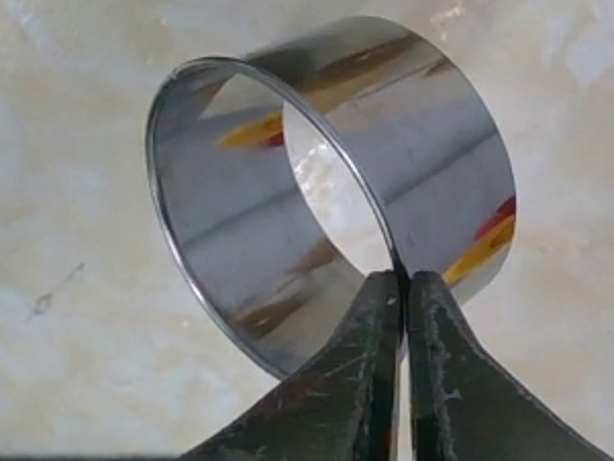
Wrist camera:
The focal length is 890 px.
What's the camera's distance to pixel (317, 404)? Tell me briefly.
Approximately 9.2cm.
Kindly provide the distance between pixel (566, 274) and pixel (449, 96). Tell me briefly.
That's roughly 11.8cm.
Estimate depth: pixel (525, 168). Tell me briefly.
I'd estimate 25.0cm.
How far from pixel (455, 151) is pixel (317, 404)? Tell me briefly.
Around 8.0cm.
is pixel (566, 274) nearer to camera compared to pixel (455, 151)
no
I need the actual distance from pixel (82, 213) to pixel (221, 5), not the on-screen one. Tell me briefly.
Straight line: 7.3cm.
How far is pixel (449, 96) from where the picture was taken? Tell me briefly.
Roughly 16.4cm.
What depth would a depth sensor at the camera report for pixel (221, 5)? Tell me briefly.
Around 23.6cm.
